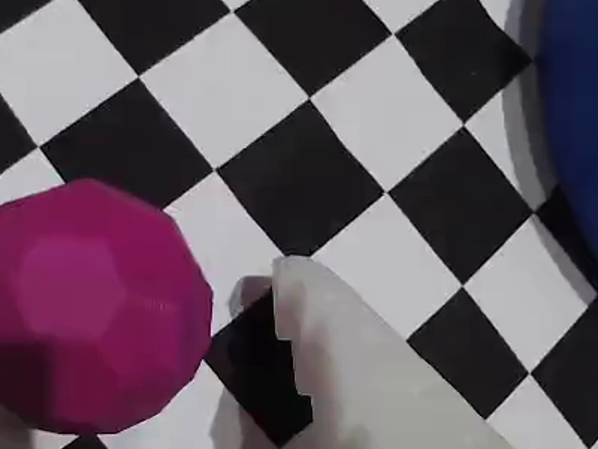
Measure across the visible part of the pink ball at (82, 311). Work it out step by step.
Actual span ≈ 3.2 cm
Endpoints: (26, 198), (138, 423)
Span in the image = √((138 − 26)² + (423 − 198)²) = 251 px
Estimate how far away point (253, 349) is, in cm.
12.2
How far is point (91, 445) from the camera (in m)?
0.12
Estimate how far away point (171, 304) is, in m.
0.10
